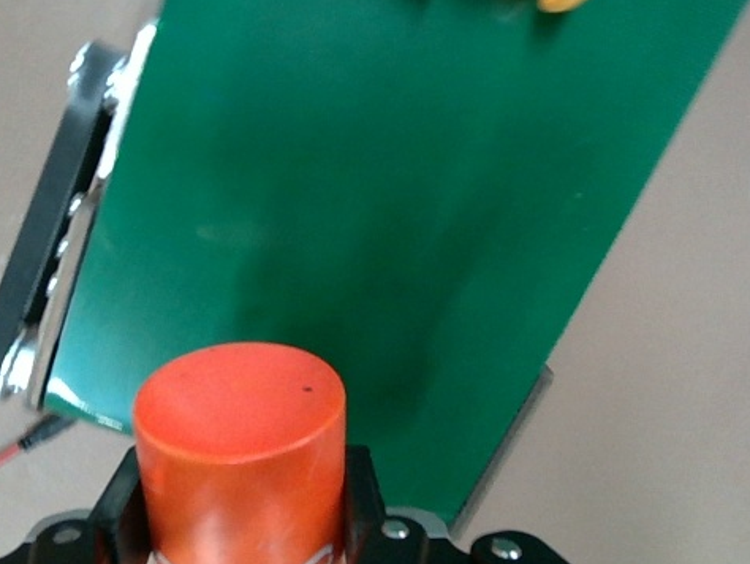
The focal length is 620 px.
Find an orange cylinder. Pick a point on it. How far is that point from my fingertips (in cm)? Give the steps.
Where the fingertips would meet: at (249, 478), depth: about 16.4 cm
Orange cylinder: at (242, 420), depth: about 12.1 cm
Ahead = object depth - fingertip depth = 12.1 - 16.4 = -4.3 cm
Right of the fingertips: about 0.1 cm
Down from the fingertips: about -2.8 cm
Straight-line distance = sqrt(ahead^2 + right^2 + down^2) = sqrt((-4.3)^2 + 0.1^2 + (-2.8)^2) = 5.1 cm
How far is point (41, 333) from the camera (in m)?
0.202
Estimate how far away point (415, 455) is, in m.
0.210
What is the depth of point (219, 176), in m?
0.183
